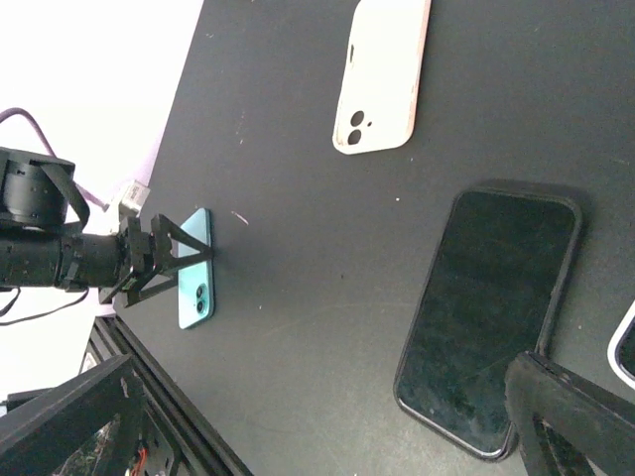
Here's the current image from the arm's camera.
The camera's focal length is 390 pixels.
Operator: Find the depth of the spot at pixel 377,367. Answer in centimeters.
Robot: 28cm.
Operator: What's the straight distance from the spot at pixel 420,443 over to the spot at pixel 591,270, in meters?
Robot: 0.15m.
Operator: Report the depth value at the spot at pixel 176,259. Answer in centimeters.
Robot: 41cm.
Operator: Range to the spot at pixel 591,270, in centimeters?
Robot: 20cm.
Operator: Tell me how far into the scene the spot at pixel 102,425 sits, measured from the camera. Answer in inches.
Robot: 3in.
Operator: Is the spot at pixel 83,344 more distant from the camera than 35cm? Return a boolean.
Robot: True
